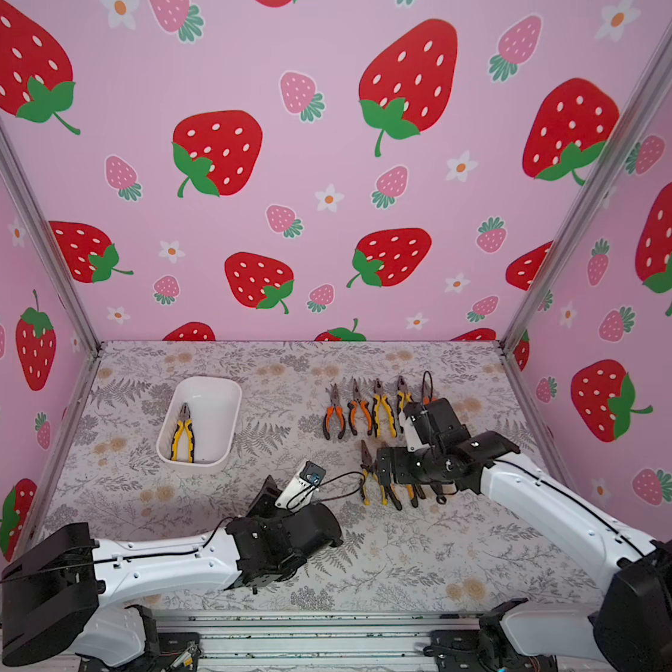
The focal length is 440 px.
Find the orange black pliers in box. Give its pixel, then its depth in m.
(351, 406), 1.088 m
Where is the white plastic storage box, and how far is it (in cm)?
(214, 403), 109.1 cm
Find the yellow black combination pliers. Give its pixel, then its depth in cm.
(185, 423), 104.7 cm
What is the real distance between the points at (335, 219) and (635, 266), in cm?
59.2
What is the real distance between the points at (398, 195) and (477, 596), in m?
0.827
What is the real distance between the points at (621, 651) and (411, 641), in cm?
40.8
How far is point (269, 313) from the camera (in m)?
1.184
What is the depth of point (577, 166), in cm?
89.5
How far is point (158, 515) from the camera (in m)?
0.918
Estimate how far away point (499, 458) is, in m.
0.577
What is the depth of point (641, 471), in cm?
81.2
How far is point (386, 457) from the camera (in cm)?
78.7
